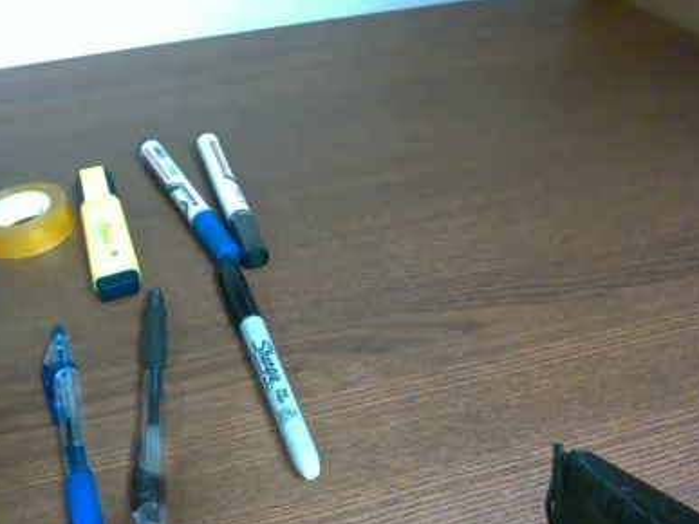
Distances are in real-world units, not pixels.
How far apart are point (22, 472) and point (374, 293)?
0.192 m

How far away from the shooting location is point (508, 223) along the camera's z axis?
0.376m

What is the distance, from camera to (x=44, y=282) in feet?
1.031

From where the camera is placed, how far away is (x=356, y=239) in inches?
14.05

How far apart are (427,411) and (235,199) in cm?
17.1

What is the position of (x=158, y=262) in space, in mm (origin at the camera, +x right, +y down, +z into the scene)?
(-112, 1, 332)

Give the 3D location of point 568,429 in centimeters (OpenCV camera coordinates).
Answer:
(9.4, 7.3, 27.0)

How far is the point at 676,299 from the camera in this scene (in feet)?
1.096

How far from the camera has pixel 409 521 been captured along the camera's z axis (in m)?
0.233

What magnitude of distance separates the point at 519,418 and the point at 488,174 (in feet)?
0.633

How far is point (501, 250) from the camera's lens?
1.170 ft

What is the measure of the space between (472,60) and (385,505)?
430mm

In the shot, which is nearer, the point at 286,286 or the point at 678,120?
the point at 286,286

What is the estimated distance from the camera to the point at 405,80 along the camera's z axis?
516 millimetres

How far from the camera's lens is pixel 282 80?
0.510 m

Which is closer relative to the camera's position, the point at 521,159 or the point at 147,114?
the point at 521,159

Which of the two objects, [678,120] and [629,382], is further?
[678,120]

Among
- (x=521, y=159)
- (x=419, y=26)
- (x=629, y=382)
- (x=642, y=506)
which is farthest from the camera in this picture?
(x=419, y=26)

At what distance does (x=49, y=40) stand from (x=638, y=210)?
1.682 ft

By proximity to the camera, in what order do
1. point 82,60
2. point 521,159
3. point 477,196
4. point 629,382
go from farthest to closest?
1. point 82,60
2. point 521,159
3. point 477,196
4. point 629,382

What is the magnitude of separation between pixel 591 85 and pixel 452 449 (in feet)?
1.244

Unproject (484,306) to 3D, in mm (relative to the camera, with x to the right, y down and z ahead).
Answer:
(70, 23, 322)

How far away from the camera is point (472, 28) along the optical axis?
0.605 meters
